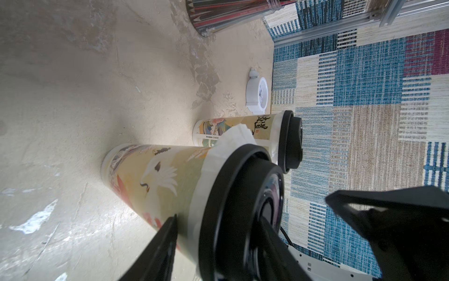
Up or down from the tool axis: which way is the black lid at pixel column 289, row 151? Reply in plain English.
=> In gripper coordinates, the vertical direction toward the black lid at pixel column 289, row 151 is down.
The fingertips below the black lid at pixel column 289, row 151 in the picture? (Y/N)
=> Y.
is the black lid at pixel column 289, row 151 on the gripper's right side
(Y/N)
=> Y
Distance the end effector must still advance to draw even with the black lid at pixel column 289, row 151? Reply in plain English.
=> To be level with the black lid at pixel column 289, row 151, the gripper must still advance 5.2 in.
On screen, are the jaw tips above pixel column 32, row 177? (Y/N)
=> N.
